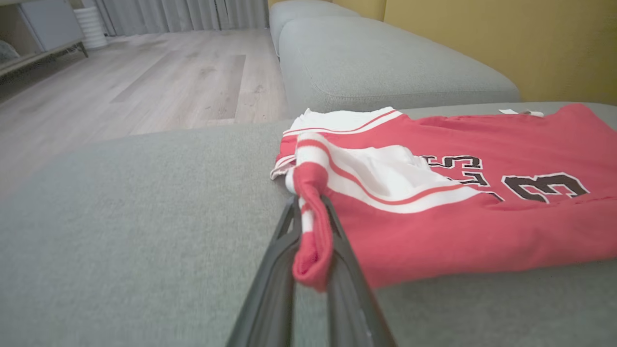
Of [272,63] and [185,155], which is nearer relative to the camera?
[185,155]

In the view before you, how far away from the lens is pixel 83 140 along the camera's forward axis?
3.269 feet

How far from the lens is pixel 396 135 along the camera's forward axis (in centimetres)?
27.6

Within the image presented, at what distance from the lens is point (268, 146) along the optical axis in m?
0.284

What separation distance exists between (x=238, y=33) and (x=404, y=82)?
2808 mm

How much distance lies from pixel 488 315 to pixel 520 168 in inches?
6.53

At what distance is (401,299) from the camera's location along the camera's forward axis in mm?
146

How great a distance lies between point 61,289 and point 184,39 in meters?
3.069

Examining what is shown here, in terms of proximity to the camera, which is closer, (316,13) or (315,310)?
(315,310)

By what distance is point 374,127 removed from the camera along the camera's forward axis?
289mm

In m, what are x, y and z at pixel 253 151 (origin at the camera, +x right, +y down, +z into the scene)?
(-0.064, -0.038, 0.275)

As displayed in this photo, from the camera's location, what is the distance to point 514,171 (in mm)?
224

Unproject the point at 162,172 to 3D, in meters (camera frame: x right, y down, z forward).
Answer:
(-0.156, -0.012, 0.249)

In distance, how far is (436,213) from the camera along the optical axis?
0.499 feet

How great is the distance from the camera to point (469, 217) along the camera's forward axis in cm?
14.4

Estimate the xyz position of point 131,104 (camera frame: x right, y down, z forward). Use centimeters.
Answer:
(-97.6, -43.9, 127.1)

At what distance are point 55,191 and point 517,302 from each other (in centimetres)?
41.9

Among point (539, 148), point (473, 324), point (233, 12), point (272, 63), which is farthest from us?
point (233, 12)

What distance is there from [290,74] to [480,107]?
62.2 centimetres

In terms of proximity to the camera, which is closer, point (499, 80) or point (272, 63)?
point (499, 80)

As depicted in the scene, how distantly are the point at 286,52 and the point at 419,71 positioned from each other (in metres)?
0.640

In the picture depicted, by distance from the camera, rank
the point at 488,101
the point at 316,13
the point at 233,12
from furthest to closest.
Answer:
the point at 233,12 → the point at 316,13 → the point at 488,101

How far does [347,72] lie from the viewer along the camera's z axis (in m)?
0.567
